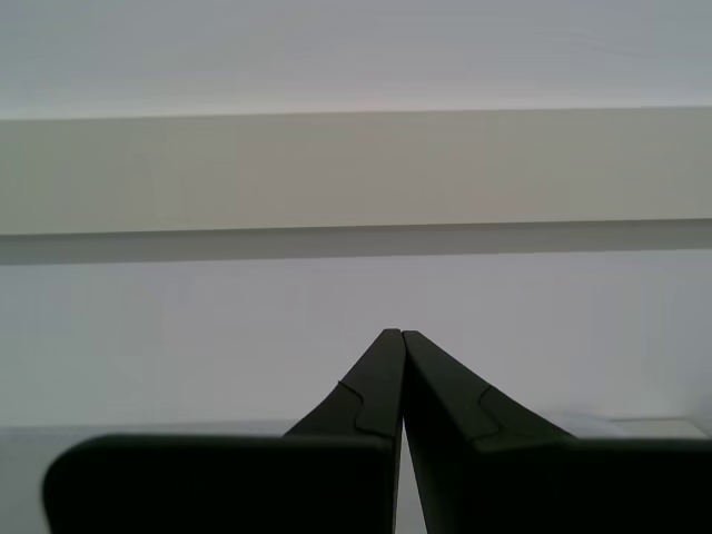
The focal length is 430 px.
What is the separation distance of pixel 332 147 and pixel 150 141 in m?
0.186

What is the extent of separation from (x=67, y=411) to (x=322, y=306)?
398mm

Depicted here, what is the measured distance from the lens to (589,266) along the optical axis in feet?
1.685

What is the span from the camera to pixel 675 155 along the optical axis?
1.410 feet

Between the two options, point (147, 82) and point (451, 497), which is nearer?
point (451, 497)

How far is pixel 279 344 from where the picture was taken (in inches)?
21.87

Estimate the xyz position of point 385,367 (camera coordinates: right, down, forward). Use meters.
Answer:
(0.004, 0.019, 0.082)

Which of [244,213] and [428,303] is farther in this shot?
[428,303]

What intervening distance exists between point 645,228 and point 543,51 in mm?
238

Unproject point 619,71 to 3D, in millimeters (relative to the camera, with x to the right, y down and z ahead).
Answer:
(256, -198, 425)

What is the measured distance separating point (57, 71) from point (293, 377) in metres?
0.430

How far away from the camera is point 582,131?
424 millimetres

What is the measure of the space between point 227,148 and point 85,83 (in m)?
0.162

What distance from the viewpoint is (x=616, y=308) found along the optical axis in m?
0.531

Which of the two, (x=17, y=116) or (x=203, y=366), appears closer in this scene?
(x=17, y=116)

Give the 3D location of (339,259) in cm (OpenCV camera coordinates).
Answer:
(-2.7, -1.1, 51.7)

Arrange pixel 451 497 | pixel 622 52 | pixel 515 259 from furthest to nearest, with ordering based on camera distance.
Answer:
pixel 515 259, pixel 622 52, pixel 451 497

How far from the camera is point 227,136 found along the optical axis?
0.434 meters

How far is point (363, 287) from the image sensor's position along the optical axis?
528 millimetres

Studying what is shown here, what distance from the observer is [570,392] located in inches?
22.43

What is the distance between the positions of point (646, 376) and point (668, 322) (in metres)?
0.080

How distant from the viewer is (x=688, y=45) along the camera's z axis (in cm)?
41.8

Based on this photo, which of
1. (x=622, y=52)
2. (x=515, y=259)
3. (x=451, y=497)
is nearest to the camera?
(x=451, y=497)
